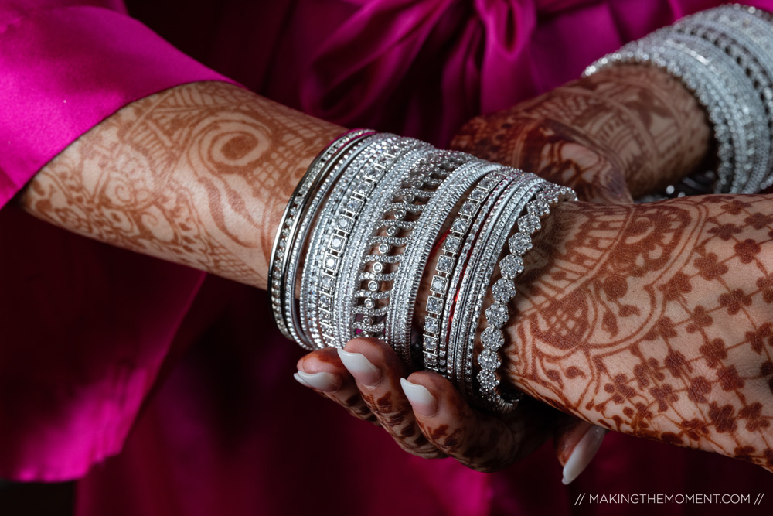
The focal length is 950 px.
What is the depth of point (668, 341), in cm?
26.3
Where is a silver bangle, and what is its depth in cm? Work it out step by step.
Location: (481, 283)
Endpoints: (458, 387), (514, 181)
Size in the image = sqrt((514 - 458)**2 + (387 - 181)**2) = 213 px
True size ~ 6.3 cm
Depth = focal length * true size / size in the image = 950 * 6.3 / 213 = 28.1 cm
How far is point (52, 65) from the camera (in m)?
0.305
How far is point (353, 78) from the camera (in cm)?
41.4
